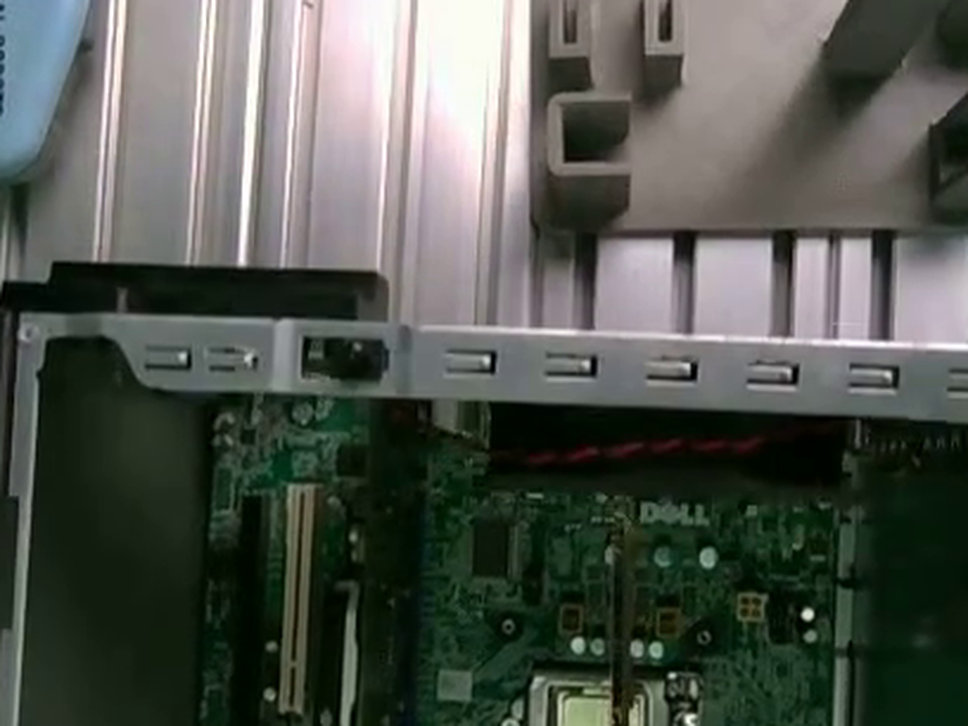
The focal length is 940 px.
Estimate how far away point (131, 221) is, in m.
0.386
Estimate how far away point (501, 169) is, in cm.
38.2
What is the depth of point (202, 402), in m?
0.364
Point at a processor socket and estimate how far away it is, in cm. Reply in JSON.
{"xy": [570, 701], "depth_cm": 35.5}
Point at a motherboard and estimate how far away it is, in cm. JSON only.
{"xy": [485, 639], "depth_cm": 36.4}
